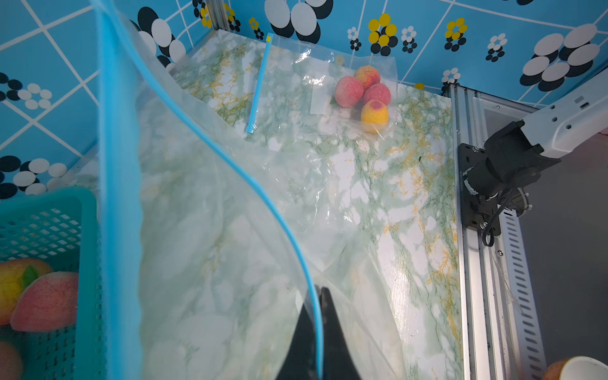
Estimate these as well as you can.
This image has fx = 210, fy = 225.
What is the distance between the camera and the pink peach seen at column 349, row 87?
50.0 centimeters
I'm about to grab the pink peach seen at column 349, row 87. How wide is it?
6.2 centimeters
